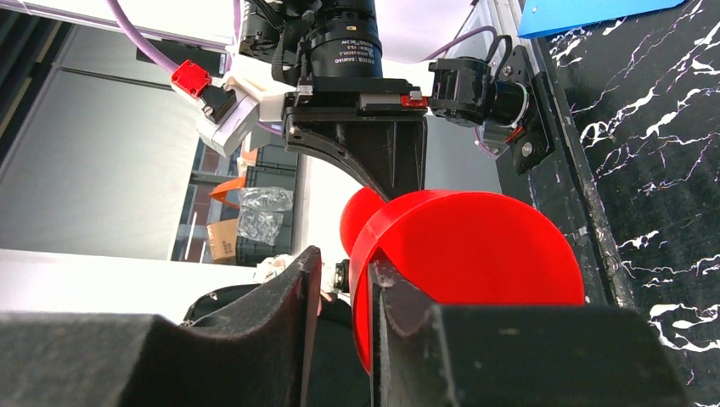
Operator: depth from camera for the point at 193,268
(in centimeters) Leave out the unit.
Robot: 249.5
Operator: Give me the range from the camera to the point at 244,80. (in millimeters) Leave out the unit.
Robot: 250
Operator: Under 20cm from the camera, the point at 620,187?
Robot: No.
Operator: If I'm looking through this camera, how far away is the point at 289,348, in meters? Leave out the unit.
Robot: 0.092
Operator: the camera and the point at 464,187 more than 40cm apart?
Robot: Yes.
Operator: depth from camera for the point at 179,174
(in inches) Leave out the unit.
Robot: 112.9
